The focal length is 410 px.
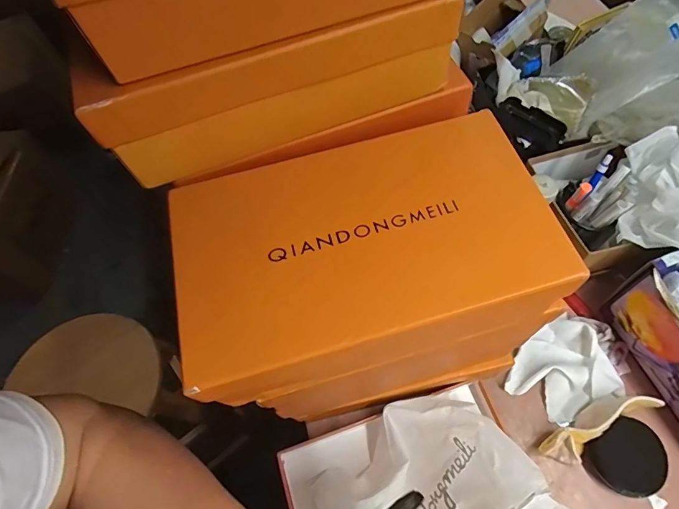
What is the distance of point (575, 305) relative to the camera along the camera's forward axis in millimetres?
635

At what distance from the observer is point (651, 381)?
0.555 meters

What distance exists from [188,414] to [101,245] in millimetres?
1010

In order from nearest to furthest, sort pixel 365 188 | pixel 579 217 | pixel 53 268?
pixel 365 188 < pixel 579 217 < pixel 53 268

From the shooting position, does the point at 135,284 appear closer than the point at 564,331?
No

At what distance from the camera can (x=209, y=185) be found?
1.142 ft

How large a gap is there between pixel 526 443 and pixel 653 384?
196mm

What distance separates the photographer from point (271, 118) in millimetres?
347

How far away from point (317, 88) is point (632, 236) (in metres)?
0.476

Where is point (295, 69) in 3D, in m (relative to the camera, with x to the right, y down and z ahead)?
(-0.033, -0.139, 0.312)

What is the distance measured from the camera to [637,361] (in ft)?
1.875

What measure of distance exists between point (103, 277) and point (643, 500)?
1754 mm

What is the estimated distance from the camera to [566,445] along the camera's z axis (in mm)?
522

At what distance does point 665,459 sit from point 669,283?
0.221 meters

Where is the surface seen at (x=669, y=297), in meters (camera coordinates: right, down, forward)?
(0.399, 0.051, 0.482)

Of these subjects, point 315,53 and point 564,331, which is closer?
point 315,53

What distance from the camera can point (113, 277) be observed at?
1.656 metres

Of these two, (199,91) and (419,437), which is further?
(419,437)

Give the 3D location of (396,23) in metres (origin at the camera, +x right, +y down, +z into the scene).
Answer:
(0.044, -0.176, 0.314)

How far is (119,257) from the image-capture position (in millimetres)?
1632

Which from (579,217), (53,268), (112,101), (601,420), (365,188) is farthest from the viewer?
(53,268)

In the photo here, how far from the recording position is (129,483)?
0.292m

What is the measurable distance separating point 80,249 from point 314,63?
1.644m
